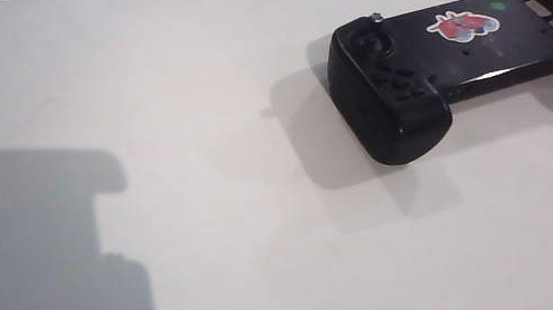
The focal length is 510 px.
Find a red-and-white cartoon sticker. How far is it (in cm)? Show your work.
Position in the image: (456, 27)
Opposite edges: (436, 22), (494, 32)
Size in the image = √((494 − 436)² + (32 − 22)²) = 59 px
Physical size ≈ 4.0 cm
Depth = focal length × physical size ÷ size in the image = 510 × 4.0 ÷ 59 = 34.6 cm
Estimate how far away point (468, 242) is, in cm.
29.4
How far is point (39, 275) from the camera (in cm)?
28.8
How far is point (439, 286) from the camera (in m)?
0.279
